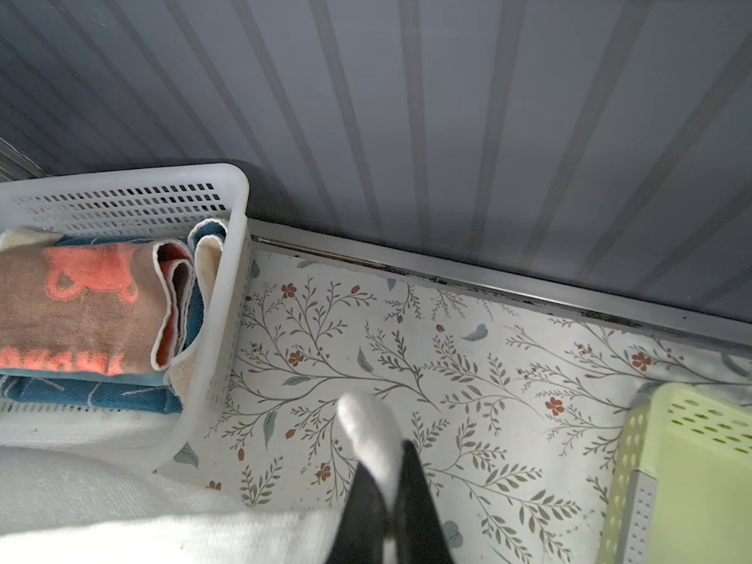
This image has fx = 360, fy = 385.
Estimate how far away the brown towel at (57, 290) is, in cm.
38.6
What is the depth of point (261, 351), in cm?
39.2
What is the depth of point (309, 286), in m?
0.42
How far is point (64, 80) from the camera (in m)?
0.36
